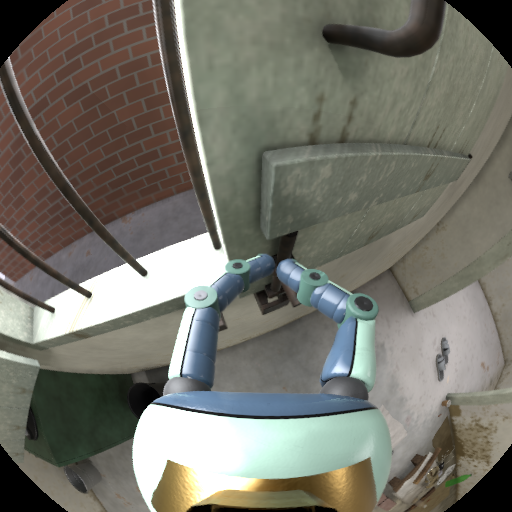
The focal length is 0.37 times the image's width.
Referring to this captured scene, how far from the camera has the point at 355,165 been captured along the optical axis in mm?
92

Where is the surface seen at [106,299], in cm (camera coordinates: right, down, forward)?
(-22.6, 6.6, 22.2)

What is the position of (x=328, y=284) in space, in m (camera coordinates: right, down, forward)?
(0.027, 0.011, 0.068)

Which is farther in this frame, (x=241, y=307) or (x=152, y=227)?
(x=152, y=227)

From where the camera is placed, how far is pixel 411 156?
100 millimetres

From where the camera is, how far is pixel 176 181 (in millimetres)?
1629

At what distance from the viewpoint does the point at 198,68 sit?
0.040 metres

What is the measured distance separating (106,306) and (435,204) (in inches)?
34.15

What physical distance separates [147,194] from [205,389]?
1.973 metres

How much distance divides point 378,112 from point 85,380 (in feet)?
4.110

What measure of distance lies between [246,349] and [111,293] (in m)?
1.013

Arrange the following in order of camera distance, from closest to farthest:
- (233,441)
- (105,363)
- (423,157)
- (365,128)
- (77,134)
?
(233,441) → (365,128) → (423,157) → (105,363) → (77,134)

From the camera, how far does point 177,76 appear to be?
0.251 ft

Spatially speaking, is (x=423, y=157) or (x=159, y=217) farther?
(x=159, y=217)

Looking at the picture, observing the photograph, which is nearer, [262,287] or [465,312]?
[262,287]

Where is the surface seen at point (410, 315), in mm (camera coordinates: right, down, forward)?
(1243, 479, 1136)

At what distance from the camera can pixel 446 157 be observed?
11.8 cm

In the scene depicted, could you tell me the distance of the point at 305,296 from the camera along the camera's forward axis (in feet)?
0.239

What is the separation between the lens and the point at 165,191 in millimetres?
1663

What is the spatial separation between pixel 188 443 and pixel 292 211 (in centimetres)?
11.1

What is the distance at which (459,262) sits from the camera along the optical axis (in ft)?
2.245

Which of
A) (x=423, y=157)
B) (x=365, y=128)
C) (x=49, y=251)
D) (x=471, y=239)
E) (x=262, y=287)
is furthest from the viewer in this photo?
(x=49, y=251)

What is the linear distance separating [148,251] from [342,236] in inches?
62.13
